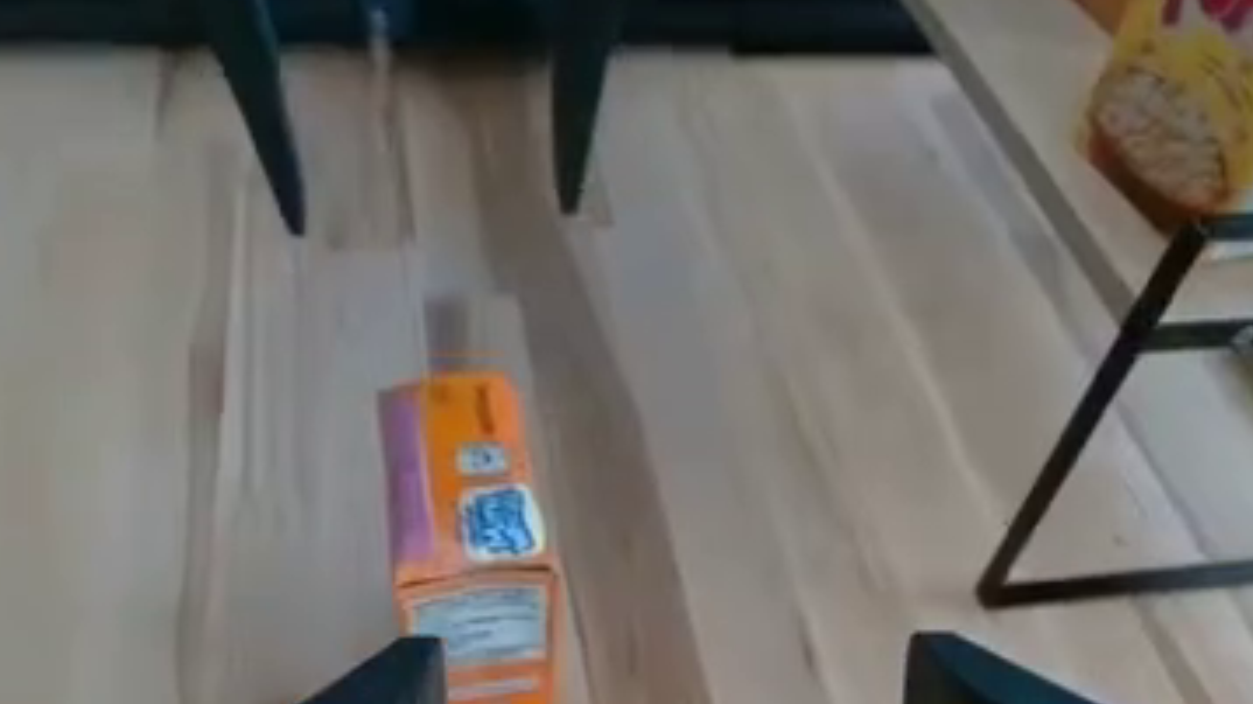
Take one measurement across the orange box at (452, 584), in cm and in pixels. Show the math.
Actual span ≈ 4.1 cm
Endpoints: (395, 598), (555, 560)
Span in pixels = √((555 - 395)² + (598 - 560)²) = 164 px
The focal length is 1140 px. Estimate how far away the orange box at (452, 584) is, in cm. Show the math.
Distance from the camera = focal length · actual span / span in pixels = 1140 · 4.1 / 164 = 28.5 cm
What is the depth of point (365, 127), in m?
0.616
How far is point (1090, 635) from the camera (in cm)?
44.2
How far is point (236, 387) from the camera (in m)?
0.486
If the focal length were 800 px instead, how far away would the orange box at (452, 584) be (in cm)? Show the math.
Distance from the camera = focal length · actual span / span in pixels = 800 · 4.1 / 164 = 20.0 cm
